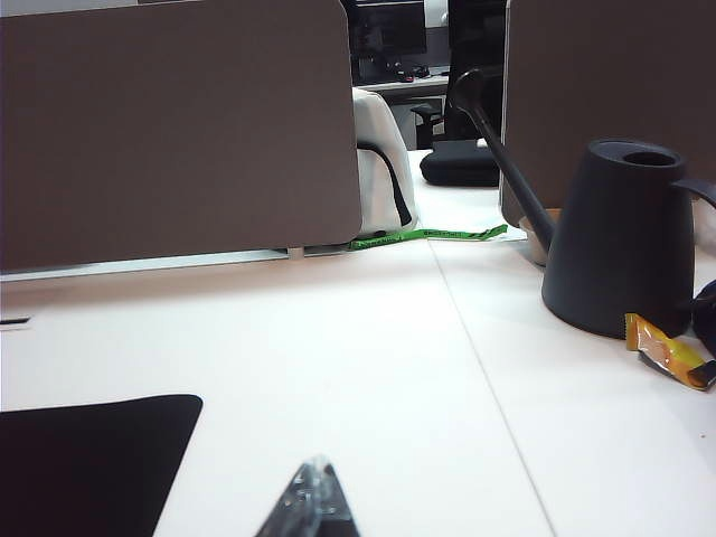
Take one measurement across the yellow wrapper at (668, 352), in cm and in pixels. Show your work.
Actual size ≈ 3.3 cm
Opposite edges: (658, 371), (676, 339)
Apparent size = sqrt((676 - 658)^2 + (371 - 339)^2) = 37 px
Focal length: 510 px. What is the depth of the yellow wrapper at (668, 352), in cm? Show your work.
Distance = focal length * actual size / apparent size = 510 * 3.3 / 37 = 45.5 cm
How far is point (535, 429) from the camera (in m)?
0.395
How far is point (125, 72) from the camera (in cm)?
62.5
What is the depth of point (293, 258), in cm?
74.5
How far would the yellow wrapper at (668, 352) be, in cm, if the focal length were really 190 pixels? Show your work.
Distance = focal length * actual size / apparent size = 190 * 3.3 / 37 = 16.9 cm
